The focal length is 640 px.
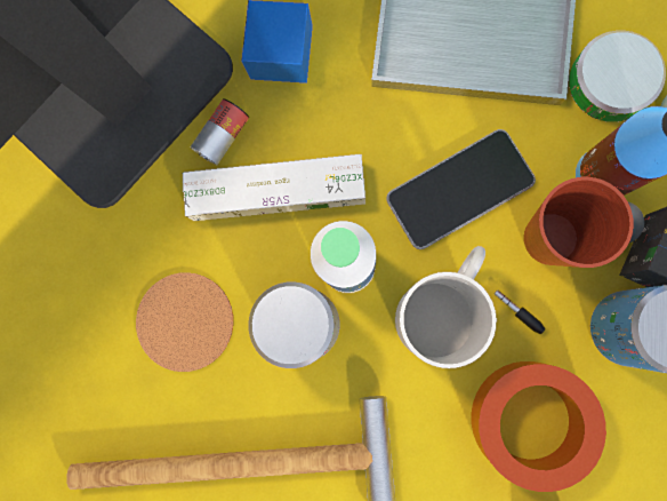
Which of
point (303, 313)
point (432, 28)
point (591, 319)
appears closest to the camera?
point (303, 313)

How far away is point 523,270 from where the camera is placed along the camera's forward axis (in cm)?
64.9

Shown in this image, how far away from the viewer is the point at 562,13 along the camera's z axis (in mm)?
673

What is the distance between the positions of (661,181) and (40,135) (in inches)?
25.53

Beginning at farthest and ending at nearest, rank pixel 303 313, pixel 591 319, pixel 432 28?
1. pixel 432 28
2. pixel 591 319
3. pixel 303 313

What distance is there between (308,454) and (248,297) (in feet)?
0.55

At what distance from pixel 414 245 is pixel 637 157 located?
221mm

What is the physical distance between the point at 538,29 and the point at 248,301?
0.41 meters

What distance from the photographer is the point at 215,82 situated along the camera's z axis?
68.1 cm

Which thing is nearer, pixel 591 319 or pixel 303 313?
pixel 303 313

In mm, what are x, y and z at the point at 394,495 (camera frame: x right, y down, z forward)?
(59, 236, 617)

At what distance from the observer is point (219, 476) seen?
0.62m

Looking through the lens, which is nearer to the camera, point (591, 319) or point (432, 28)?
point (591, 319)

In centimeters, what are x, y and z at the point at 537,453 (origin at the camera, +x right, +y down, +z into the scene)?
(20.0, 19.9, 62.9)

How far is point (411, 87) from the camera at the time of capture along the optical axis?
66.8 centimetres

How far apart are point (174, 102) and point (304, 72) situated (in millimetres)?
143

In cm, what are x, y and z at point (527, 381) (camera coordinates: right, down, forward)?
(17.8, 12.0, 59.0)

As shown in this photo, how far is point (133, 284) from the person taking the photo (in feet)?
2.21

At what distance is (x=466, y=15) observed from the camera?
679 millimetres

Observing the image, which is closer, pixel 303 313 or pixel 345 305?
pixel 303 313

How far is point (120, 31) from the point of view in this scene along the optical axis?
2.276 ft

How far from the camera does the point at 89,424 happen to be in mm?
658

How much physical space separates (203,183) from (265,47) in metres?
0.15
